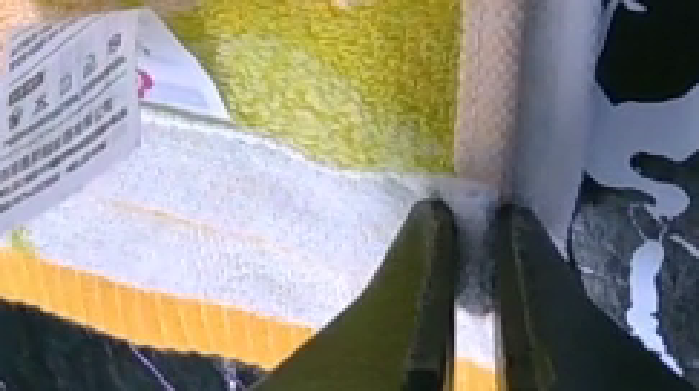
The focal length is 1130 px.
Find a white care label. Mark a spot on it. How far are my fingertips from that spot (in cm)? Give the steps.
Where the fingertips would meet: pixel (475, 234), depth ≈ 14.9 cm
White care label: pixel (79, 76), depth ≈ 14.7 cm
Ahead = object depth - fingertip depth = 14.7 - 14.9 = -0.2 cm
Right of the fingertips ≈ -5.2 cm
Down from the fingertips ≈ -2.1 cm
Total distance = √(ahead² + right² + down²) = √((-0.2)² + (-5.2)² + (-2.1)²) = 5.6 cm
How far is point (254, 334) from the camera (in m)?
0.186
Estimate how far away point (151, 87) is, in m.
0.156
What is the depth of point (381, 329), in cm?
10.2
